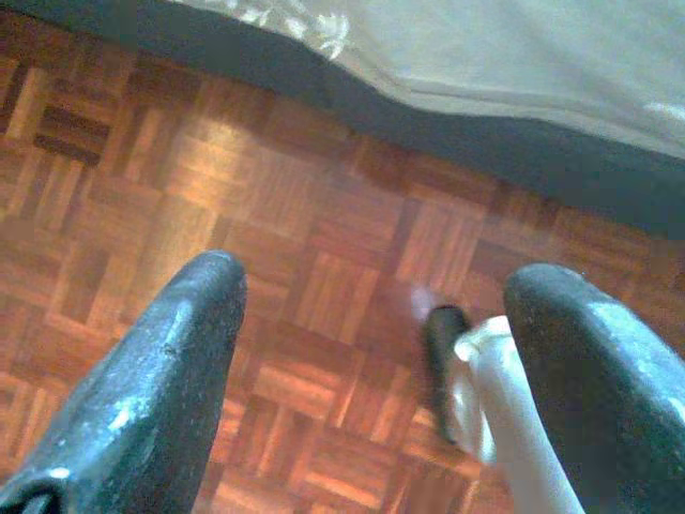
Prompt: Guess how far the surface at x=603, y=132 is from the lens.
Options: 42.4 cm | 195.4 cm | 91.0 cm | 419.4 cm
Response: 42.4 cm

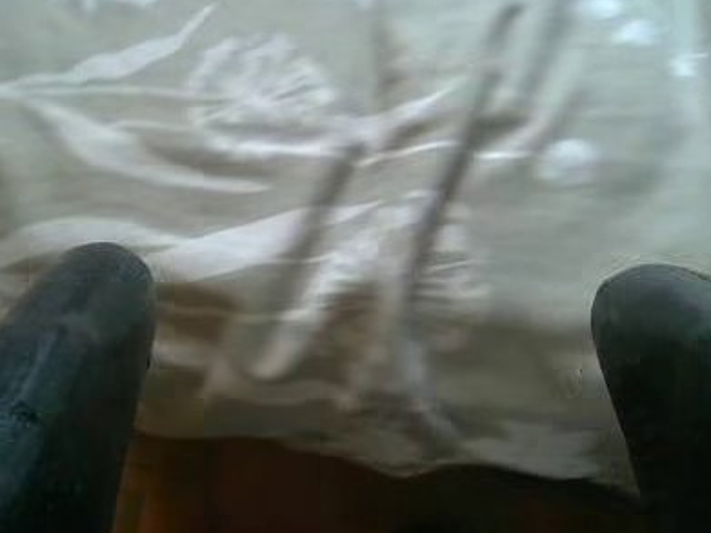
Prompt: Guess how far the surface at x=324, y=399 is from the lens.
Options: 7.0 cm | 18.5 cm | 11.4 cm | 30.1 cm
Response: 30.1 cm

